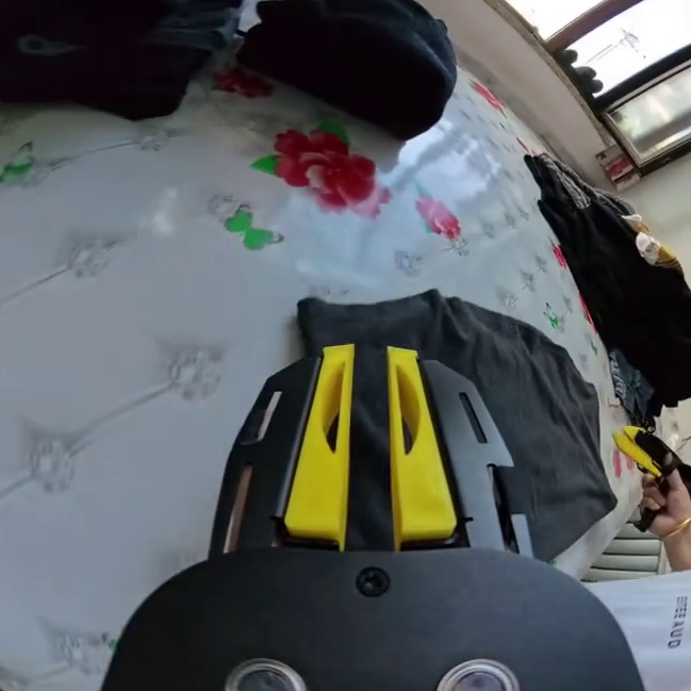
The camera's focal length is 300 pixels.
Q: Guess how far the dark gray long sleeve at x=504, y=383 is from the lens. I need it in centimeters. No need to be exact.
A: 32
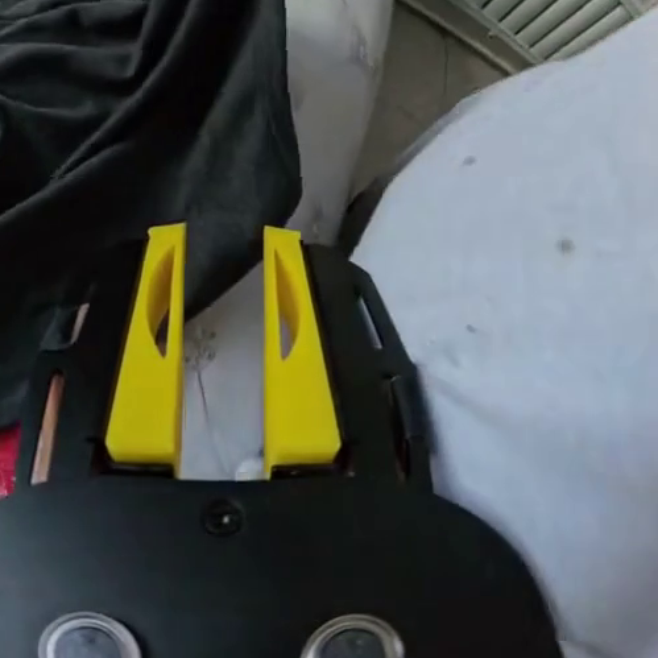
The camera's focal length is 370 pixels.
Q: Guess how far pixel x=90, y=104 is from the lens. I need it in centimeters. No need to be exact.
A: 16
